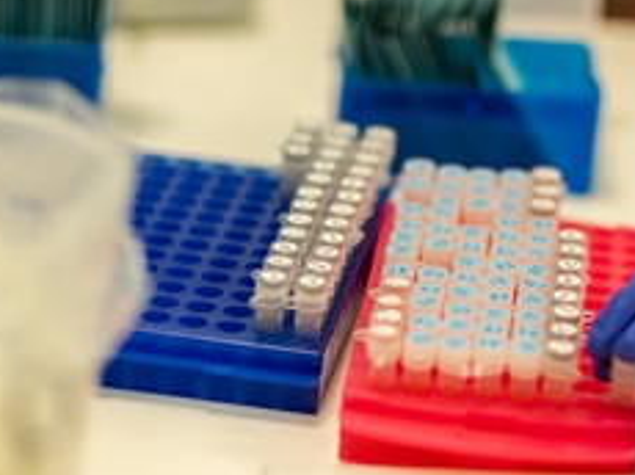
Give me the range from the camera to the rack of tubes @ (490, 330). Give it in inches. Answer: I'd say 41 inches.
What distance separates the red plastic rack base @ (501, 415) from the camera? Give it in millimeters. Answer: It's about 1015 millimeters away.
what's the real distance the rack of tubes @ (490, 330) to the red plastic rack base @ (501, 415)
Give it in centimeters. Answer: Estimated: 4 centimeters.
